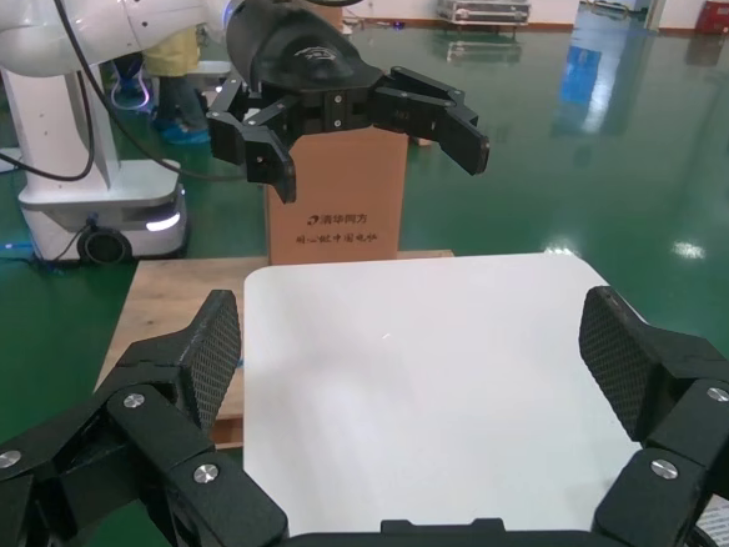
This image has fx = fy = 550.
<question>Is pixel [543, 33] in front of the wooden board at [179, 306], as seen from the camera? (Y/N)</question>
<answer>N</answer>
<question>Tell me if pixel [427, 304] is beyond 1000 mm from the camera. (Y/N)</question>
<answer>N</answer>
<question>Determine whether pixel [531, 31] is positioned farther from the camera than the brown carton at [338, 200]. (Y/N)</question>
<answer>Y</answer>
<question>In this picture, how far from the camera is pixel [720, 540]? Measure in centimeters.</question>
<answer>approx. 49.6 cm</answer>
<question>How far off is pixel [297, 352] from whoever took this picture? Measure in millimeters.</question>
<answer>approx. 736 mm</answer>
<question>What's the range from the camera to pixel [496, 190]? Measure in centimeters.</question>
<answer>approx. 290.0 cm</answer>
